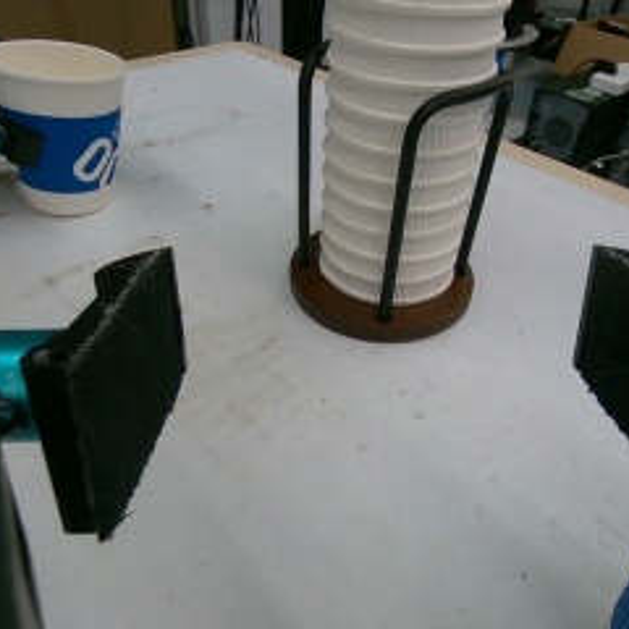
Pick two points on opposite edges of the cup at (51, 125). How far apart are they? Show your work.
Physical span ≈ 11.5 cm
Endpoints: (51, 40), (51, 213)
Span in pixels = 213 − 40 = 173 px
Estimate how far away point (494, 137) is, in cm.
27.7
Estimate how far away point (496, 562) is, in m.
0.211
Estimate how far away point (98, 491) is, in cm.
7.5
